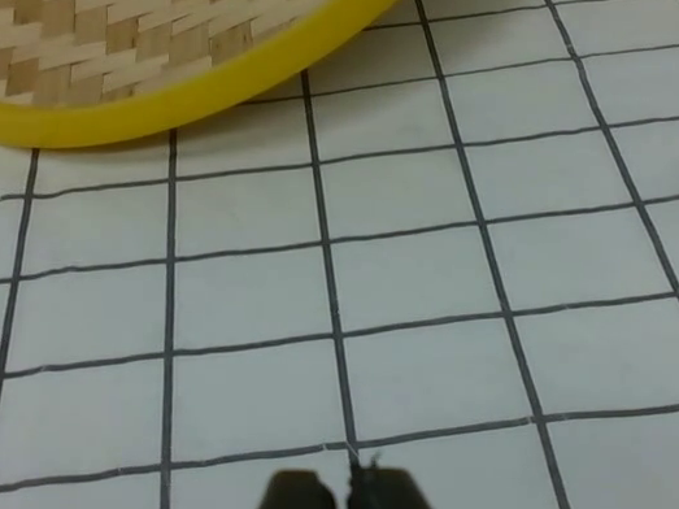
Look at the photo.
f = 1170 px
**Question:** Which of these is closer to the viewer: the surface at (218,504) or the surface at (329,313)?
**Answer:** The surface at (218,504)

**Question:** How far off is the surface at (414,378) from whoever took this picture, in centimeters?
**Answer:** 31.1 centimeters

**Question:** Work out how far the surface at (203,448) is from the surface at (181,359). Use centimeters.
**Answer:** 3.3 centimeters

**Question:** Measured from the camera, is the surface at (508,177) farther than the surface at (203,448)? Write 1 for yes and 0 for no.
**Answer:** 1

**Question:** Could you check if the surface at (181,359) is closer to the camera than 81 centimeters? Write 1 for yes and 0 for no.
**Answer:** 1

